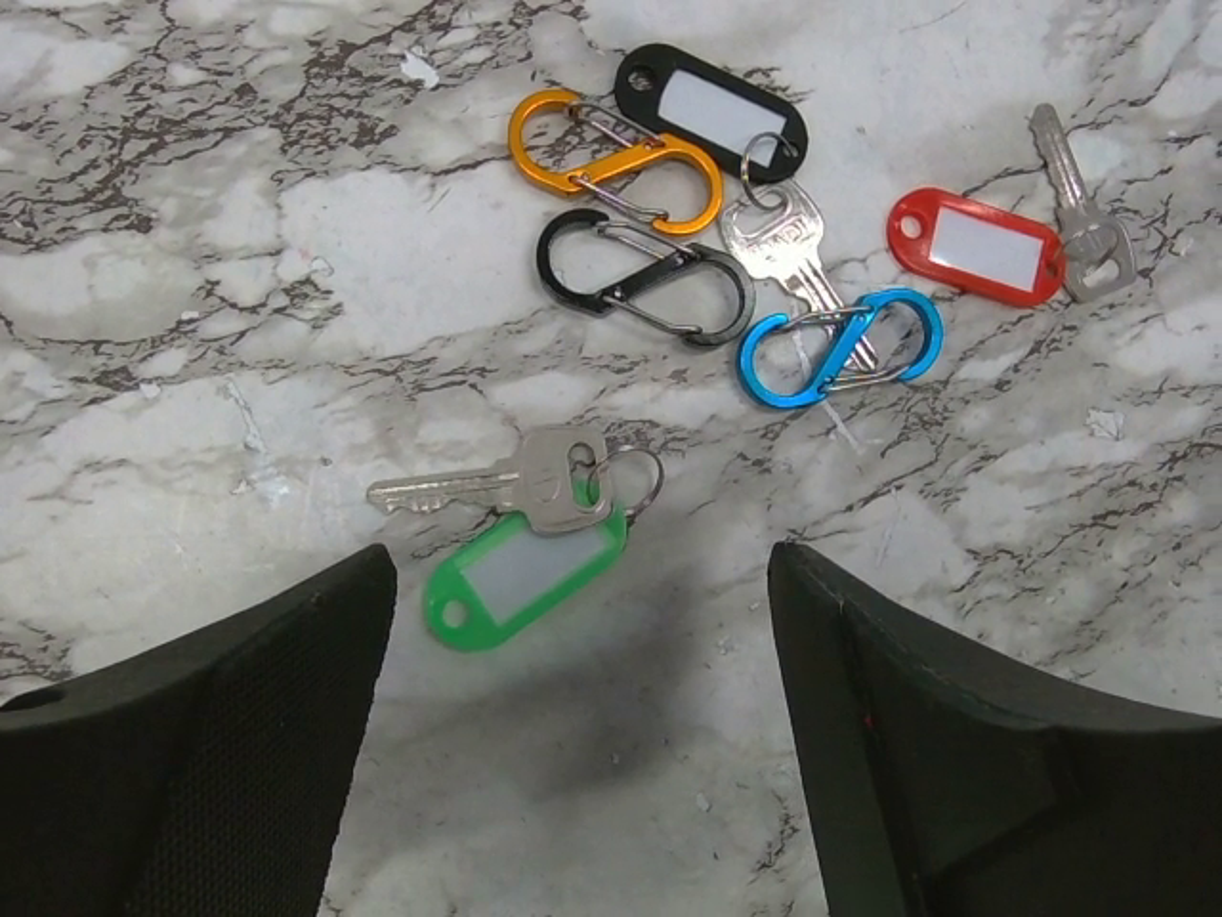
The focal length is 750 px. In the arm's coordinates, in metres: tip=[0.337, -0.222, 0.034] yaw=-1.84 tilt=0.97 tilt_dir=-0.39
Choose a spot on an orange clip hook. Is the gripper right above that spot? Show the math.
Orange clip hook: pixel (659, 148)
Going straight down, the gripper lands at: (571, 558)
Error right in the image: about 0.021 m
Error up in the image: about 0.094 m
Image right, in the arm's axes = (cos(yaw), sin(yaw)) = (cos(-1.84), sin(-1.84)) = (-0.266, -0.964)
Image up, in the arm's axes = (-sin(yaw), cos(yaw)) = (0.964, -0.266)
Move = error right * image right + error up * image up = 0.021 * (-0.266, -0.964) + 0.094 * (0.964, -0.266) = (0.085, -0.045) m
Target = tip + move = (0.337, -0.222) + (0.085, -0.045) = (0.422, -0.267) m
Distance to move = sqrt(0.085^2 + (-0.045)^2) = 0.096 m
Lined up (within 0.02 m)? 0.096 >= 0.02, so no
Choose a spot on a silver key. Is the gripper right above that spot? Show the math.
Silver key: pixel (527, 482)
Going straight down, the gripper lands at: (571, 558)
Error right in the image: about -0.009 m
Error up in the image: about 0.017 m
Image right, in the arm's axes = (cos(yaw), sin(yaw)) = (cos(-1.84), sin(-1.84)) = (-0.266, -0.964)
Image up, in the arm's axes = (-sin(yaw), cos(yaw)) = (0.964, -0.266)
Move = error right * image right + error up * image up = -0.009 * (-0.266, -0.964) + 0.017 * (0.964, -0.266) = (0.019, 0.004) m
Target = tip + move = (0.337, -0.222) + (0.019, 0.004) = (0.356, -0.218) m
Distance to move = sqrt(0.019^2 + 0.004^2) = 0.019 m
Lined up (within 0.02 m)? 0.019 < 0.02, so yes
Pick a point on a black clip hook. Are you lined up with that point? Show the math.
Black clip hook: pixel (690, 256)
Going straight down, the gripper lands at: (571, 558)
Error right in the image: about 0.027 m
Error up in the image: about 0.068 m
Image right, in the arm's axes = (cos(yaw), sin(yaw)) = (cos(-1.84), sin(-1.84)) = (-0.266, -0.964)
Image up, in the arm's axes = (-sin(yaw), cos(yaw)) = (0.964, -0.266)
Move = error right * image right + error up * image up = 0.027 * (-0.266, -0.964) + 0.068 * (0.964, -0.266) = (0.058, -0.044) m
Target = tip + move = (0.337, -0.222) + (0.058, -0.044) = (0.395, -0.266) m
Distance to move = sqrt(0.058^2 + (-0.044)^2) = 0.073 m
Lined up (within 0.02 m)? 0.073 >= 0.02, so no
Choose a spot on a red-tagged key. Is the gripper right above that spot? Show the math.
Red-tagged key: pixel (965, 243)
Going straight down, the gripper lands at: (571, 558)
Error right in the image: about 0.100 m
Error up in the image: about 0.077 m
Image right, in the arm's axes = (cos(yaw), sin(yaw)) = (cos(-1.84), sin(-1.84)) = (-0.266, -0.964)
Image up, in the arm's axes = (-sin(yaw), cos(yaw)) = (0.964, -0.266)
Move = error right * image right + error up * image up = 0.100 * (-0.266, -0.964) + 0.077 * (0.964, -0.266) = (0.048, -0.117) m
Target = tip + move = (0.337, -0.222) + (0.048, -0.117) = (0.385, -0.339) m
Distance to move = sqrt(0.048^2 + (-0.117)^2) = 0.126 m
Lined up (within 0.02 m)? 0.126 >= 0.02, so no
